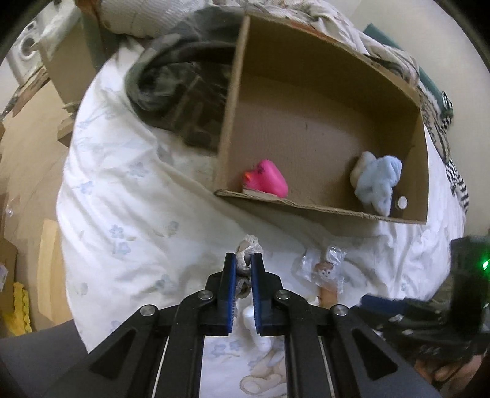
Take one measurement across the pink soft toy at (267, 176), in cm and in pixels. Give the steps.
Actual size ≈ 4.2 cm
Endpoints: (246, 171), (285, 181)
Size in the image = sqrt((285 - 246)^2 + (181 - 171)^2) = 40 px
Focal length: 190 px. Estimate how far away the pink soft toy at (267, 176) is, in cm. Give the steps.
Distance from the camera = focal length * actual size / size in the image = 190 * 4.2 / 40 = 19.9 cm
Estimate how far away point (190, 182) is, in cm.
19.3
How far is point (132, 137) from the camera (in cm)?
19.4
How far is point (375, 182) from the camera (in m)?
0.194
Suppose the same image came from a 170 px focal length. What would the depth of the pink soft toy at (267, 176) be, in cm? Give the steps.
Distance from the camera = focal length * actual size / size in the image = 170 * 4.2 / 40 = 17.9 cm
